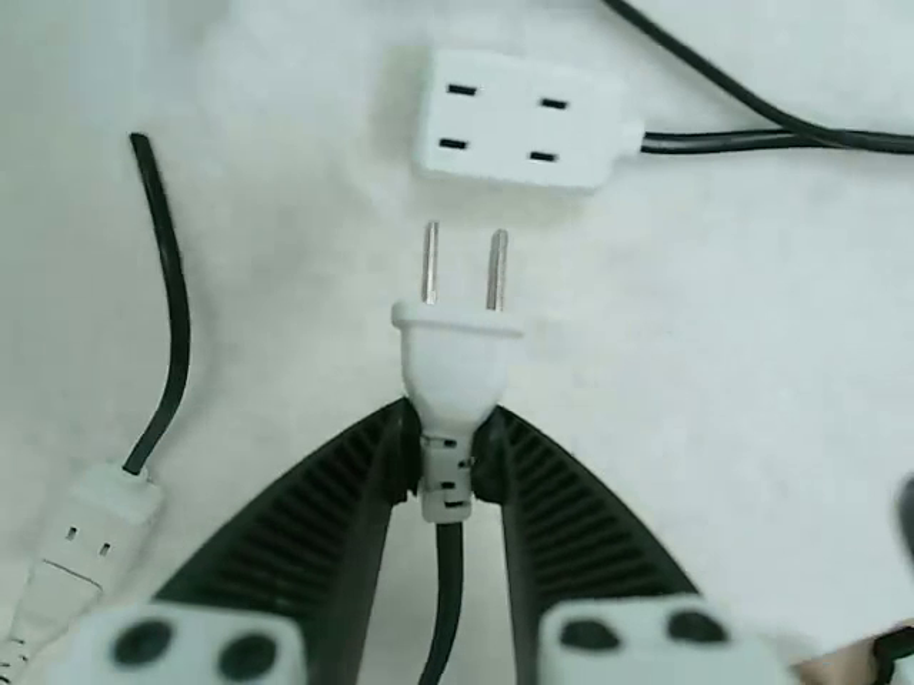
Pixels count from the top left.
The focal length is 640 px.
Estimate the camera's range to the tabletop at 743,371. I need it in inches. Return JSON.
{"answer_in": 7.8}

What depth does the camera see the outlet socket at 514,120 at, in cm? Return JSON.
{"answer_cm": 15.0}

